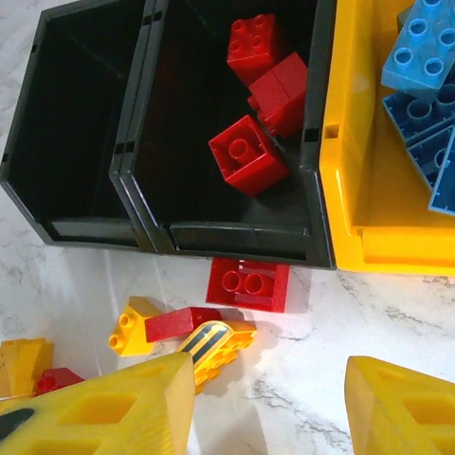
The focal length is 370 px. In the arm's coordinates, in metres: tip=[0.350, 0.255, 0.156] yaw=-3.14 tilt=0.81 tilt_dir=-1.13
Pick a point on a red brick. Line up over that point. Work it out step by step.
Red brick: pixel (246, 282)
Going straight down, the gripper lands at: (369, 355)
Error right in the picture ≈ -0.068 m
Error up in the picture ≈ 0.042 m
Picture right, in the arm's axes = (cos(yaw), sin(yaw)) = (cos(-3.14), sin(-3.14)) = (-1.000, -0.002)
Picture up, in the arm's axes = (-sin(yaw), cos(yaw)) = (0.002, -1.000)
Move = error right × picture right + error up × picture up = -0.068 × (-1.000, -0.002) + 0.042 × (0.002, -1.000) = (0.068, -0.042) m
Goal = tip + move = (0.350, 0.255) + (0.068, -0.042) = (0.418, 0.213) m
Distance to move = √(0.068² + (-0.042)²) = 0.080 m
Lined up to begin with (within 0.02 m)? 0.080 ≥ 0.02, so no
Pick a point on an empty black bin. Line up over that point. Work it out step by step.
Empty black bin: pixel (69, 123)
Going straight down, the gripper lands at: (369, 355)
Error right in the picture ≈ -0.224 m
Error up in the picture ≈ 0.180 m
Picture right, in the arm's axes = (cos(yaw), sin(yaw)) = (cos(-3.14), sin(-3.14)) = (-1.000, -0.002)
Picture up, in the arm's axes = (-sin(yaw), cos(yaw)) = (0.002, -1.000)
Move = error right × picture right + error up × picture up = -0.224 × (-1.000, -0.002) + 0.180 × (0.002, -1.000) = (0.224, -0.180) m
Goal = tip + move = (0.350, 0.255) + (0.224, -0.180) = (0.574, 0.075) m
Distance to move = √(0.224² + (-0.180)²) = 0.287 m
Lined up to begin with (within 0.02 m)? 0.287 ≥ 0.02, so no
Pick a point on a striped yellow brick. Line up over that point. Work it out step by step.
Striped yellow brick: pixel (217, 346)
Going straight down, the gripper lands at: (369, 355)
Error right in the picture ≈ -0.083 m
Error up in the picture ≈ 0.004 m
Picture right, in the arm's axes = (cos(yaw), sin(yaw)) = (cos(-3.14), sin(-3.14)) = (-1.000, -0.002)
Picture up, in the arm's axes = (-sin(yaw), cos(yaw)) = (0.002, -1.000)
Move = error right × picture right + error up × picture up = -0.083 × (-1.000, -0.002) + 0.004 × (0.002, -1.000) = (0.083, -0.004) m
Goal = tip + move = (0.350, 0.255) + (0.083, -0.004) = (0.433, 0.251) m
Distance to move = √(0.083² + (-0.004)²) = 0.083 m
Lined up to begin with (within 0.02 m)? 0.083 ≥ 0.02, so no
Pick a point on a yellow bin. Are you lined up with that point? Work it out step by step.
Yellow bin: pixel (373, 142)
Going straight down, the gripper lands at: (369, 355)
Error right in the picture ≈ 0.014 m
Error up in the picture ≈ 0.124 m
Picture right, in the arm's axes = (cos(yaw), sin(yaw)) = (cos(-3.14), sin(-3.14)) = (-1.000, -0.002)
Picture up, in the arm's axes = (-sin(yaw), cos(yaw)) = (0.002, -1.000)
Move = error right × picture right + error up × picture up = 0.014 × (-1.000, -0.002) + 0.124 × (0.002, -1.000) = (-0.014, -0.124) m
Goal = tip + move = (0.350, 0.255) + (-0.014, -0.124) = (0.336, 0.131) m
Distance to move = √((-0.014)² + (-0.124)²) = 0.125 m
Lined up (within 0.02 m)? 0.125 ≥ 0.02, so no
